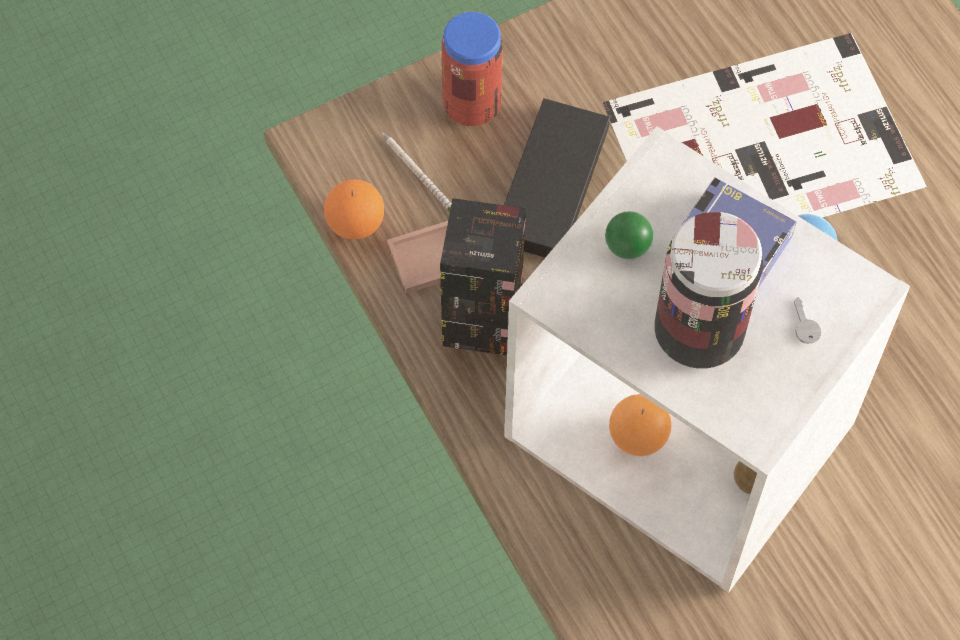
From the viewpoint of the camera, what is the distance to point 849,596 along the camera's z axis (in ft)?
6.716

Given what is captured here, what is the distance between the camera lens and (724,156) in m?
2.270

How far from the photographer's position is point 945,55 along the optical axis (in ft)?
7.643

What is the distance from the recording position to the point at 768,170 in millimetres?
2262

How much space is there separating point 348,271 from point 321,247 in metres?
1.078

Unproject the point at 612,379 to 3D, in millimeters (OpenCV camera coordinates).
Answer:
(136, 61, 2140)

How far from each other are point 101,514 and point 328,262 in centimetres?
53.0

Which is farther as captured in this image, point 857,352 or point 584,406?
point 584,406

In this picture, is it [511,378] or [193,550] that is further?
[193,550]

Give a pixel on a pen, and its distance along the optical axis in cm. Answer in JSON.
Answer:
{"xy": [418, 172], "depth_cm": 225.1}

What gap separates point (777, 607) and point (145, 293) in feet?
4.860

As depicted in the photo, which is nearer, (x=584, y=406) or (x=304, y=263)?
(x=584, y=406)

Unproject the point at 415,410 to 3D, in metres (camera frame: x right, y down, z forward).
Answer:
(-0.097, 0.137, 3.152)

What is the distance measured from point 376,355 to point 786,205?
1083 mm

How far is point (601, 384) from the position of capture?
2.138m

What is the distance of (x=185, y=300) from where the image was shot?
127.31 inches

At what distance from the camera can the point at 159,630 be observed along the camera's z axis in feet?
9.831

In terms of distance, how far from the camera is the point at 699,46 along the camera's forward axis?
91.89 inches
